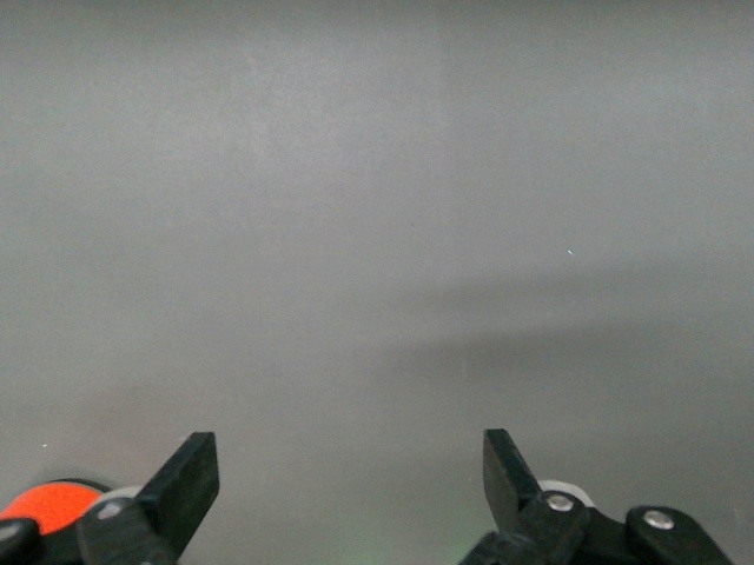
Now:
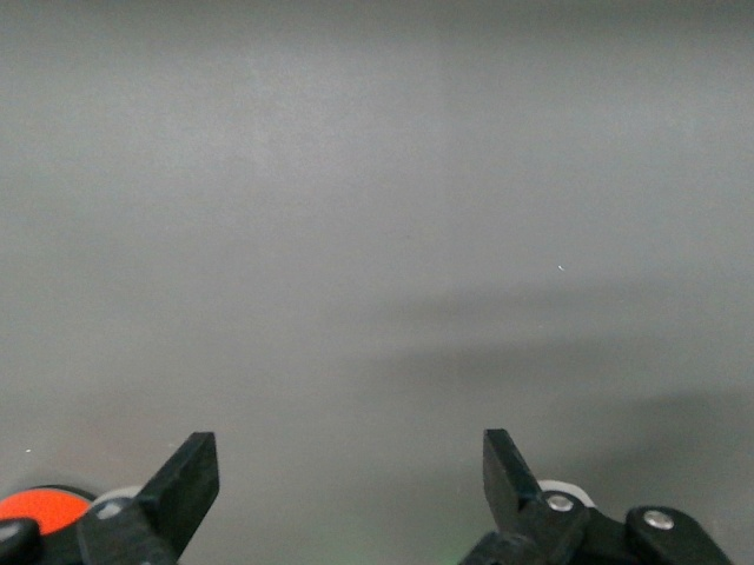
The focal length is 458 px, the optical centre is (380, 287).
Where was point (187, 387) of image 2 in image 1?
[195, 381]
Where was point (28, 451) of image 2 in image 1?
[45, 446]
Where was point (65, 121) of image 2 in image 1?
[64, 118]
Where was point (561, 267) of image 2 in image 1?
[570, 252]
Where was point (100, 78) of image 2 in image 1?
[97, 73]
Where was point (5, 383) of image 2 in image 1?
[19, 380]
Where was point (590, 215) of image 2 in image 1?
[600, 198]
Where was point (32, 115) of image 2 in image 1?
[31, 114]
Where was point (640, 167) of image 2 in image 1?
[652, 146]
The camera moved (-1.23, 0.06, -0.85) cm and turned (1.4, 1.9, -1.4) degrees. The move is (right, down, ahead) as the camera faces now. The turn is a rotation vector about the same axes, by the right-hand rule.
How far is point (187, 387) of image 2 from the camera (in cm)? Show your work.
In image 1: (195, 381)
Lens distortion: small
With the camera's turn undone = (195, 381) rotated by (-1.4, -1.9, 1.4) degrees = (174, 389)
Parallax in x = 174 - 187 = -13 px
Pixels from centre = 174 - 380 = -206 px
Depth = (focal length × move right - pixels from centre × move ahead) / parallax = (458 × (-1.23) - (-206) × (-0.85)) / (-13) = (-563.34 - 175.1) / (-13) = -738.44 / (-13) = 56.8 cm
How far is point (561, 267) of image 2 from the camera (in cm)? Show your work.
In image 1: (570, 252)
Lens distortion: small
With the camera's turn undone = (570, 252) rotated by (-1.4, -1.9, 1.4) degrees = (553, 268)
Parallax in x = 553 - 561 = -8 px, too small to triangulate
Estimated depth ≈ 55.5 cm
